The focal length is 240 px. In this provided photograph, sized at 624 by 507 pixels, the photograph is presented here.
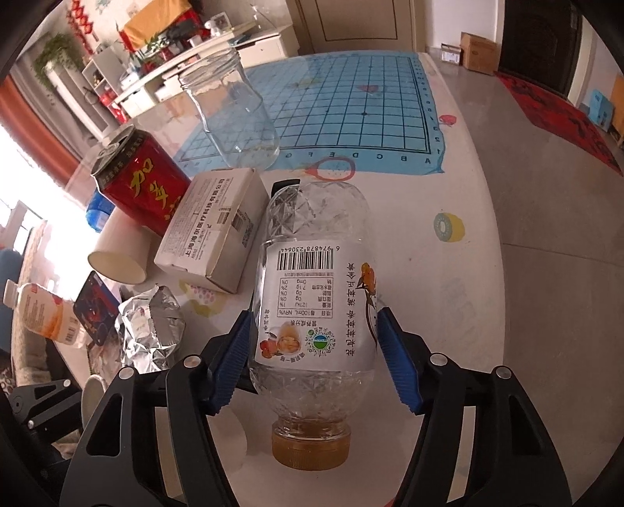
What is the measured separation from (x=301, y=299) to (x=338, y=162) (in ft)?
0.502

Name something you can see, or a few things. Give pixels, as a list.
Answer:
- clear plastic bottle (316, 296)

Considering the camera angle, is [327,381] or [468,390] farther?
[327,381]

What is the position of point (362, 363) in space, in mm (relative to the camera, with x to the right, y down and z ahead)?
(19, 44, 88)

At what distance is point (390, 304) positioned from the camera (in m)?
0.146

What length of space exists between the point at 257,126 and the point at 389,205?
13.0 centimetres

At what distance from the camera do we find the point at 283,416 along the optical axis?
91mm

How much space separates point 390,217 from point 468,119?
1075 mm

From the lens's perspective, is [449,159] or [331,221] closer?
[331,221]

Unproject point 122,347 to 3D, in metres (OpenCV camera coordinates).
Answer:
(-0.180, 0.087, 0.156)

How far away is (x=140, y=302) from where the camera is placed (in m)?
0.144

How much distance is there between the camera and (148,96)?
1443mm

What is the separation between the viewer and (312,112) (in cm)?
25.2

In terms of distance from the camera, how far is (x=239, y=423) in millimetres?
130

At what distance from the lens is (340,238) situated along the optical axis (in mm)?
104

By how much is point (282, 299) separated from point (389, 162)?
161mm

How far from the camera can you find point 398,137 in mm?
207

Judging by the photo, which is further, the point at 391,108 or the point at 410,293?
the point at 391,108
